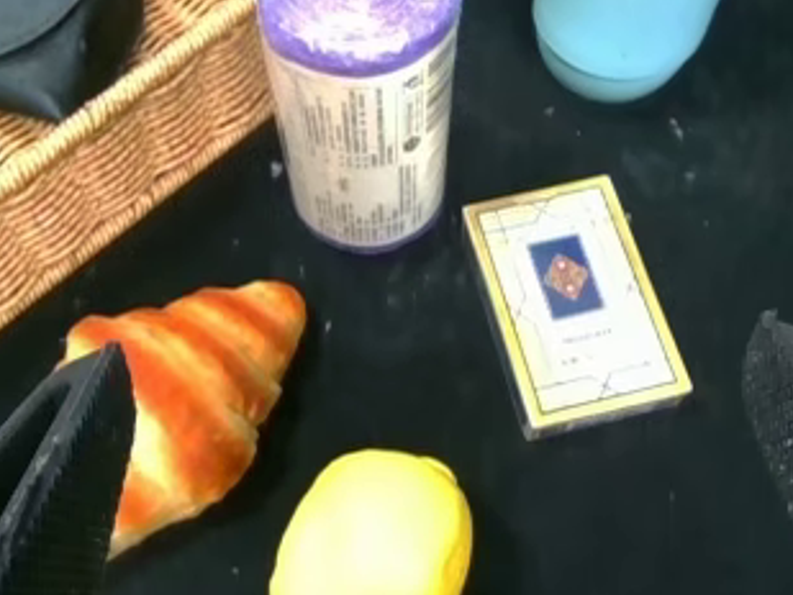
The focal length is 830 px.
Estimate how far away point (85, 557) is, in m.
0.102
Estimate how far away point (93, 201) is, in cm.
33.1
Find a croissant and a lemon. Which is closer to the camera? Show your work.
Croissant: pixel (209, 347), depth ≈ 29.5 cm
Lemon: pixel (378, 534), depth ≈ 25.2 cm
Comparison: 25.2 < 29.5
Closer: lemon
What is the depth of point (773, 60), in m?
0.378
